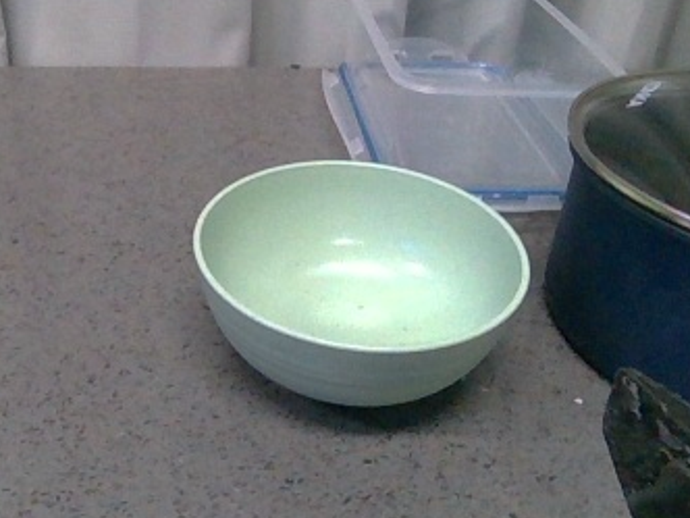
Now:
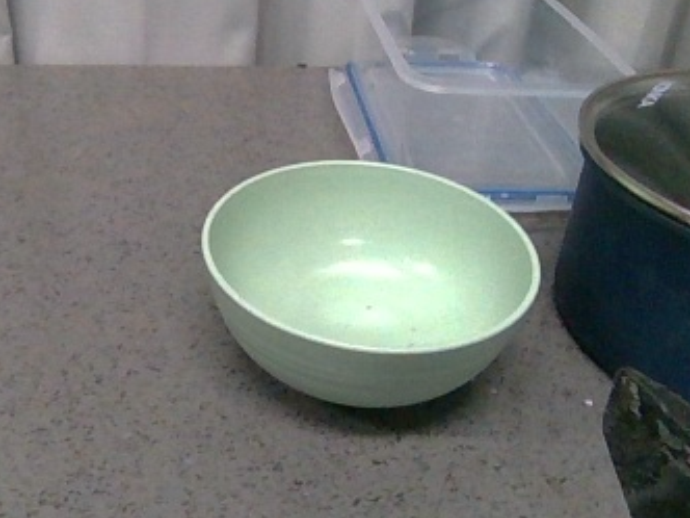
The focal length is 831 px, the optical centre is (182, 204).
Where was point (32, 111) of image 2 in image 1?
[26, 112]
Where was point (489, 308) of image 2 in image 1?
[479, 307]
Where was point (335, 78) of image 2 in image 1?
[328, 78]
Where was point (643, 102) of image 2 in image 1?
[631, 103]
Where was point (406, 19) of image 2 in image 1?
[398, 20]
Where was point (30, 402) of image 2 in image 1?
[22, 402]
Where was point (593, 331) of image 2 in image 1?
[583, 330]
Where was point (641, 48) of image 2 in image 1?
[633, 48]
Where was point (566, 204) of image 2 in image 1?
[557, 204]
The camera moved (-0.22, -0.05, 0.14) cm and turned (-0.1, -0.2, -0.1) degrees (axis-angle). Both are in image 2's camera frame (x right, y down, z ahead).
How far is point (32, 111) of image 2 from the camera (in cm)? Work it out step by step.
In image 1: (26, 112)
Lens distortion: small
Corrected for the turn = (26, 112) rotated by (0.1, 0.2, 0.1) degrees = (29, 110)
Disparity in x = 29 − 32 = -3 px, too small to triangulate
Depth ≈ 60.8 cm
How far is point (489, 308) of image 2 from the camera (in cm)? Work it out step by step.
In image 1: (479, 307)
Lens distortion: small
Corrected for the turn = (479, 307) rotated by (0.1, 0.2, 0.1) degrees = (482, 306)
Disparity in x = 482 − 489 = -7 px, too small to triangulate
Depth ≈ 35.3 cm
